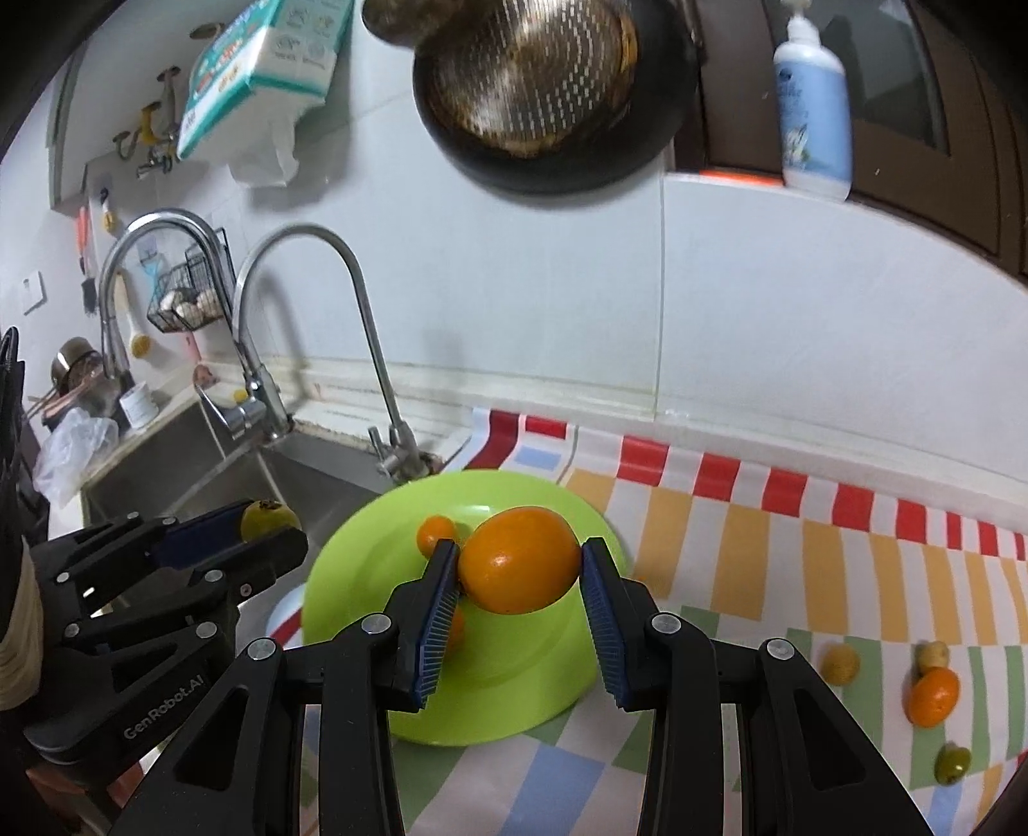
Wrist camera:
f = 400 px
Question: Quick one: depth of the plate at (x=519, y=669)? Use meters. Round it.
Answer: 0.20 m

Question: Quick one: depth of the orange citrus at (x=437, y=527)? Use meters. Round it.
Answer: 0.27 m

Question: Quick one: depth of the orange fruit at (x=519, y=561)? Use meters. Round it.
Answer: 0.10 m

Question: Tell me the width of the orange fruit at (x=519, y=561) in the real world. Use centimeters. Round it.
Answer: 4 cm

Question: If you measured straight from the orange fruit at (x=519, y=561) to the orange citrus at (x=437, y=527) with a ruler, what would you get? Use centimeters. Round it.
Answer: 18 cm

